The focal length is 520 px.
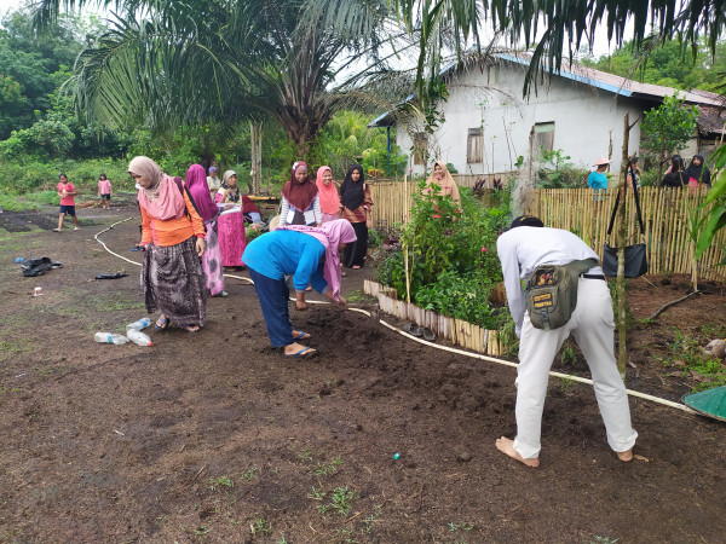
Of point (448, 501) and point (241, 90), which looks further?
point (241, 90)

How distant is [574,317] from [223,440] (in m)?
2.10

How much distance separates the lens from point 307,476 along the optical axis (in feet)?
8.90

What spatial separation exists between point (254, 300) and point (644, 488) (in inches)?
192

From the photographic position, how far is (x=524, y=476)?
8.85 feet

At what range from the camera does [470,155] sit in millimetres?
16516

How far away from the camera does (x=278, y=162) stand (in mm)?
24438

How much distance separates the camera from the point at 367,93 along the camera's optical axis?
10.1 m

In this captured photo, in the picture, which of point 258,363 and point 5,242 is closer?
point 258,363

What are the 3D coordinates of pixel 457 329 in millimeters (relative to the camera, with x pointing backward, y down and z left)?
(-4562, 505, -835)

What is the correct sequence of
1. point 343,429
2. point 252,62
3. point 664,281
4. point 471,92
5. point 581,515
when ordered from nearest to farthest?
point 581,515 → point 343,429 → point 664,281 → point 252,62 → point 471,92

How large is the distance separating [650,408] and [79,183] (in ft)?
84.1

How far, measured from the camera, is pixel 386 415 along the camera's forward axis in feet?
11.1

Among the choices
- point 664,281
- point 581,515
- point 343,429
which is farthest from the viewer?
point 664,281

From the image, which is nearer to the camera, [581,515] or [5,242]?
[581,515]

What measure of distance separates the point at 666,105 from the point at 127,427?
36.1 feet

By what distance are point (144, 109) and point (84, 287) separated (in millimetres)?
3764

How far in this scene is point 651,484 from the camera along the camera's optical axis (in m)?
2.62

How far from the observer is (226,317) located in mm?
5750

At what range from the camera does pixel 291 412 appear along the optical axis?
3.45 meters

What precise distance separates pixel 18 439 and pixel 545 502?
9.90ft

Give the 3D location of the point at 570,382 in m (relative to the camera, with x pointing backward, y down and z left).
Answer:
(-3.71, 0.79, -1.48)

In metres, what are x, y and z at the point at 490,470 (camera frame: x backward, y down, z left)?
(-2.75, 1.06, -0.68)
